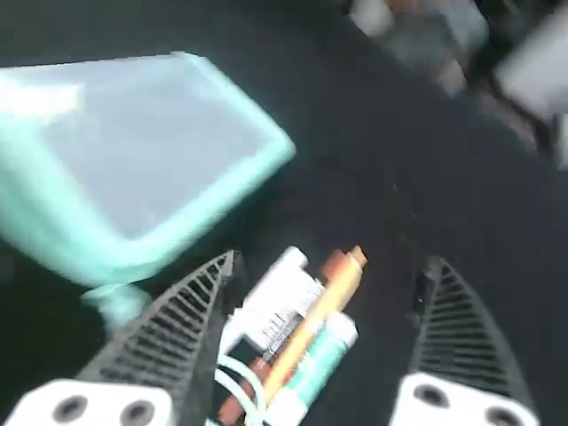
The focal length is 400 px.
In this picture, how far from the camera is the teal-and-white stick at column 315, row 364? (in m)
0.256m
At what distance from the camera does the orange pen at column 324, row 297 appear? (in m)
0.281m
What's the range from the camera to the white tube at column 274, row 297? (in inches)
10.9in
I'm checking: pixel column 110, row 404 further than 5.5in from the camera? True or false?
false
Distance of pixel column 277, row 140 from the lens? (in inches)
13.1in
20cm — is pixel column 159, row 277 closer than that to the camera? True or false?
false
